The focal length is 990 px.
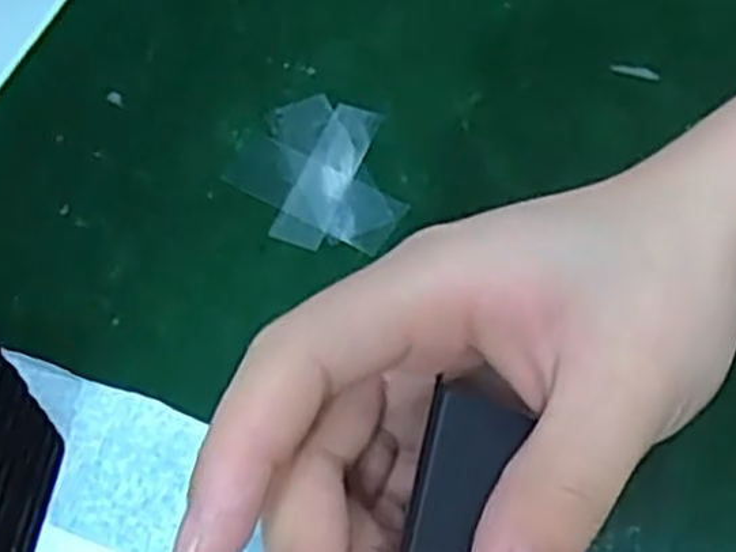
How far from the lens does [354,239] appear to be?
292mm

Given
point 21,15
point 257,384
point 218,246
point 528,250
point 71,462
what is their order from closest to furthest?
point 257,384
point 528,250
point 71,462
point 218,246
point 21,15

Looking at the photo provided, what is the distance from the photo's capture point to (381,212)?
0.975 ft

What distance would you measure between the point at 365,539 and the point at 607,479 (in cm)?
5.2

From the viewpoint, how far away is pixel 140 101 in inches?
12.56

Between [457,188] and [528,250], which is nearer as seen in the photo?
[528,250]

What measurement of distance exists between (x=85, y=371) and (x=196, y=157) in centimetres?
7.9

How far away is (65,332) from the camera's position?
0.905 ft

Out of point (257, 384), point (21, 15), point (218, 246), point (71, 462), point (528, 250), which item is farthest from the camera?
point (21, 15)

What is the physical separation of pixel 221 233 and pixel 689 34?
0.175 meters

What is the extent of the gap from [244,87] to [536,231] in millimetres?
159

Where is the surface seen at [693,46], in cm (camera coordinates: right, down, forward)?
(11.1, -7.8, 33.6)

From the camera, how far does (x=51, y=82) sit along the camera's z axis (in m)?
0.321

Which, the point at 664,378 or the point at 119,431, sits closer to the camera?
the point at 664,378

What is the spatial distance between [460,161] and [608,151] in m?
0.047

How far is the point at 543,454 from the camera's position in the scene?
176 mm

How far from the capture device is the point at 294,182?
0.995 feet

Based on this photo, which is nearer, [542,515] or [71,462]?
[542,515]

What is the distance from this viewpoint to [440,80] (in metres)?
0.324

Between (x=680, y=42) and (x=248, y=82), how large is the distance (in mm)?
147

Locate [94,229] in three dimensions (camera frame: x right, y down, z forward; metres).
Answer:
(-0.082, -0.014, 0.296)

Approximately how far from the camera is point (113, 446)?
0.258m

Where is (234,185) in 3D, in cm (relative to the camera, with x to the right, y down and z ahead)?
(-4.1, -2.8, 30.2)
